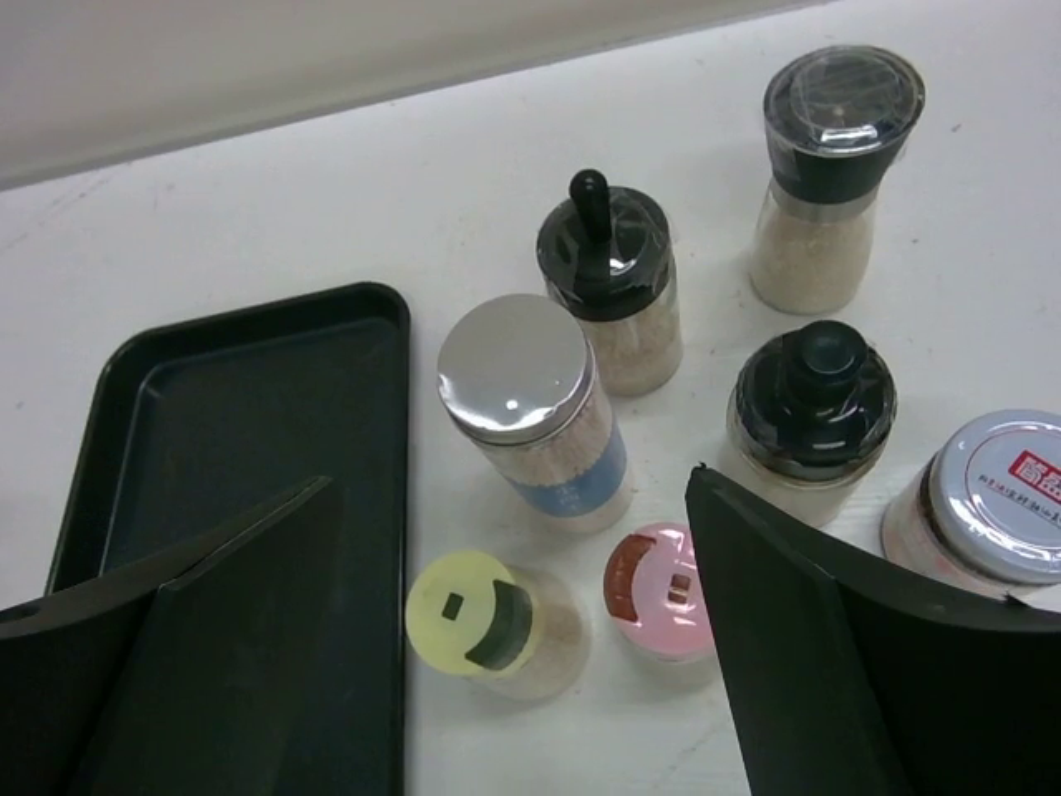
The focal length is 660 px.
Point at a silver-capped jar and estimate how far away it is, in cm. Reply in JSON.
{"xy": [521, 393], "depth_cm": 22.6}
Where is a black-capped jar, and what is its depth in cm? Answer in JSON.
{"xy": [605, 257], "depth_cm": 29.1}
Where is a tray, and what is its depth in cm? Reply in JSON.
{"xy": [219, 410], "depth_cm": 45.3}
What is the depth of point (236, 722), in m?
0.099
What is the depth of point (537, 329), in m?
0.235
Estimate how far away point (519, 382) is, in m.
0.228
